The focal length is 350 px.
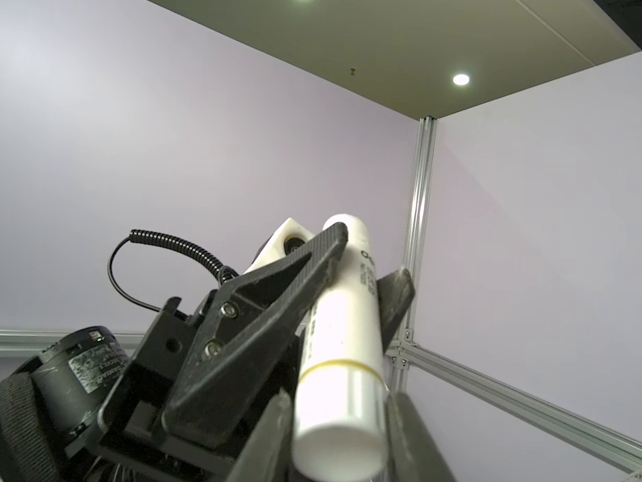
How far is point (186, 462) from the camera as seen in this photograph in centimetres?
12.6

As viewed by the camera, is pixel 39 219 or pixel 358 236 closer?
pixel 358 236

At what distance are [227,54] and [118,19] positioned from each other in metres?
0.18

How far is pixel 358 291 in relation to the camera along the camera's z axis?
4.55 inches

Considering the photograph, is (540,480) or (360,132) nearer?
(540,480)

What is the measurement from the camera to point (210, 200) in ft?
2.19

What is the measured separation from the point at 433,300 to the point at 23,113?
83.2 cm

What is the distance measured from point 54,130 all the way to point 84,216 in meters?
0.13

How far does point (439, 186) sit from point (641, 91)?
0.41 metres

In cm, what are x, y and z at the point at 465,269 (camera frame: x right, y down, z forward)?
(31.6, 5.7, 75.5)

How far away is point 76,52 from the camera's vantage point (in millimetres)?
559

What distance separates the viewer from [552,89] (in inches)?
24.29

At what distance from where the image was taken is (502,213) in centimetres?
68.9

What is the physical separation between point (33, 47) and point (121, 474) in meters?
0.63

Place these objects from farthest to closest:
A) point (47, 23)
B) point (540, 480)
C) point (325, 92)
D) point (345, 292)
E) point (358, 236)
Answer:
1. point (325, 92)
2. point (540, 480)
3. point (47, 23)
4. point (358, 236)
5. point (345, 292)

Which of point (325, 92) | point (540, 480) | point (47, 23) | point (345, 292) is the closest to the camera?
point (345, 292)

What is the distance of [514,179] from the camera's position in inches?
26.45

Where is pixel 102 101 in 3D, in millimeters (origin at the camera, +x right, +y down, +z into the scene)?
(-357, -215, 578)

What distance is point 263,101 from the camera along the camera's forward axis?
70.3cm

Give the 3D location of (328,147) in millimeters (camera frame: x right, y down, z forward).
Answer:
(18, -197, 778)

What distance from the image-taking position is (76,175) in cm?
57.0

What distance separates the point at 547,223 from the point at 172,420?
669 mm

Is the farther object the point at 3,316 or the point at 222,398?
the point at 3,316
